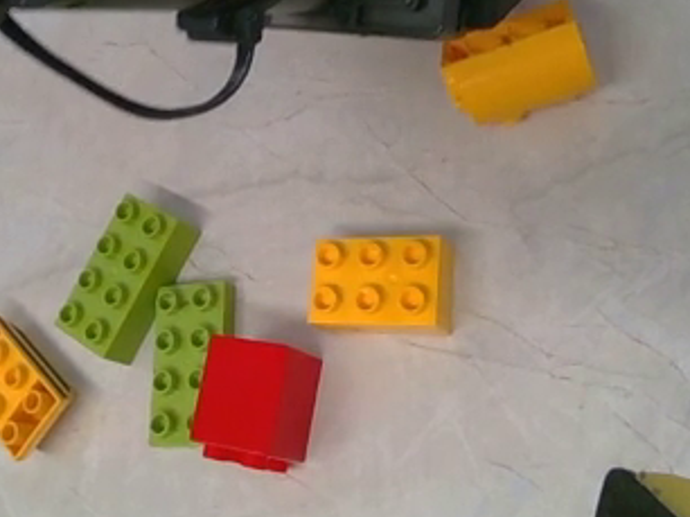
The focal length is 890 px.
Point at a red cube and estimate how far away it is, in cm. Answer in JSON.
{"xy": [258, 400], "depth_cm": 30.5}
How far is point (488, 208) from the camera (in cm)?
32.2
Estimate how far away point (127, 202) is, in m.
0.370
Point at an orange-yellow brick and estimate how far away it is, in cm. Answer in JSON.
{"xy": [379, 283], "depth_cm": 31.2}
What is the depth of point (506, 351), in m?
0.303
